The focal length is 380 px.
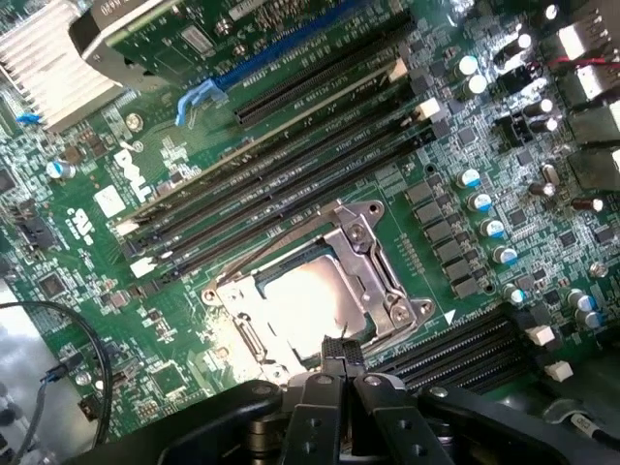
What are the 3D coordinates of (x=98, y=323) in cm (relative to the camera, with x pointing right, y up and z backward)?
(-11.5, -4.7, -20.5)

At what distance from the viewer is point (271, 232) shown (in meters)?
0.190

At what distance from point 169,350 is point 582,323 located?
211 mm

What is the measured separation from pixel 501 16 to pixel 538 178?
76 mm

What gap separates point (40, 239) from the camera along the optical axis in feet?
0.629

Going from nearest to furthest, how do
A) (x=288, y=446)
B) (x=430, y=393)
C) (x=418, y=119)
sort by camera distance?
1. (x=288, y=446)
2. (x=430, y=393)
3. (x=418, y=119)

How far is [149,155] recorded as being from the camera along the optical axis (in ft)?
0.621

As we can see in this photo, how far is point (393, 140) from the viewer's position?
0.179 meters

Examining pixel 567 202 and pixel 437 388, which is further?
pixel 567 202

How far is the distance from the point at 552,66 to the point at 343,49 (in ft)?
0.308

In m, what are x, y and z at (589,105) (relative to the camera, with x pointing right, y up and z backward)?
(0.119, 0.056, -0.161)

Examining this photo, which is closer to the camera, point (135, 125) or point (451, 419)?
point (451, 419)

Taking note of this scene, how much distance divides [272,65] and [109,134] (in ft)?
0.289

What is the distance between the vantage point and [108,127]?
0.188m

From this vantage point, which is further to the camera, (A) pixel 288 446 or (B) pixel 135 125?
(B) pixel 135 125

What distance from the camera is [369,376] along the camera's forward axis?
114 millimetres

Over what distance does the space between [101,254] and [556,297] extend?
23.3 cm

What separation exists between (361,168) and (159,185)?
100mm

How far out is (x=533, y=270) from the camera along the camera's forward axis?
18.7 cm

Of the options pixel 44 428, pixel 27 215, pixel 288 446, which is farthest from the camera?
pixel 44 428

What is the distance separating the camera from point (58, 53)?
0.570 ft

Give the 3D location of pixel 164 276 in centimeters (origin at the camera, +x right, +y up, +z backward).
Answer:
(-7.0, -1.9, -18.3)

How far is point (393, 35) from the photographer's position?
6.55 inches
